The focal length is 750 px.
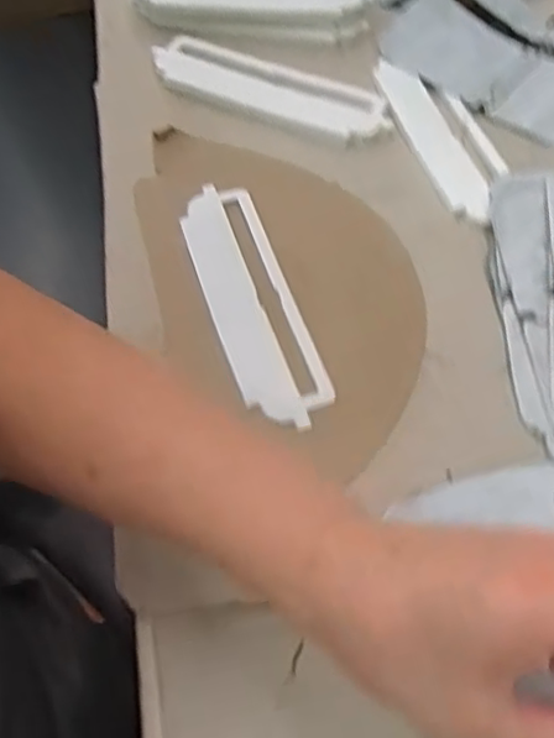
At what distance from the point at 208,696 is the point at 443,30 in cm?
49.0

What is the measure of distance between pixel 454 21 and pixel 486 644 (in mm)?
494

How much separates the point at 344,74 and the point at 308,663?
41.6cm

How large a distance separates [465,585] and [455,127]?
1.243 ft

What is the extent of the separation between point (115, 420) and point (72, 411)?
0.018 meters

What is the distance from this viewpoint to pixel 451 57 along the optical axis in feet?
1.821

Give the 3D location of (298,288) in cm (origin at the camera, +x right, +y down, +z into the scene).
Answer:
(1.5, -5.3, 49.9)

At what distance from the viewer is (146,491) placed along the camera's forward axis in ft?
0.928

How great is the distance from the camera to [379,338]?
45.3 cm

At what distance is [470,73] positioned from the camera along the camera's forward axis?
549mm

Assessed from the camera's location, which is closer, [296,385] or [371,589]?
[371,589]

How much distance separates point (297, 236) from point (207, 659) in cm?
27.8

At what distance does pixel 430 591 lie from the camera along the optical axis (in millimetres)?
244

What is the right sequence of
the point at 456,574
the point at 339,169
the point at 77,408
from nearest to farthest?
1. the point at 456,574
2. the point at 77,408
3. the point at 339,169

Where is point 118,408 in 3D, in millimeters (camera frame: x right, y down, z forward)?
(-62, 15, 298)

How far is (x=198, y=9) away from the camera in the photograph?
0.589 m

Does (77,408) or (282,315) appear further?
(282,315)

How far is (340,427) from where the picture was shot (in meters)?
0.425

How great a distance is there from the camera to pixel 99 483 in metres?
0.295

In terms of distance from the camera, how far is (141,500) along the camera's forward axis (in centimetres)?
28.6

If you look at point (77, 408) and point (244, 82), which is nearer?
point (77, 408)

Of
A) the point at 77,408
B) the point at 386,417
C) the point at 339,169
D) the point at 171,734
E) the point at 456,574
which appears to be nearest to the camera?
the point at 456,574

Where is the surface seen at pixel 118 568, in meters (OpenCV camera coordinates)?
(-0.078, 0.098, 0.374)
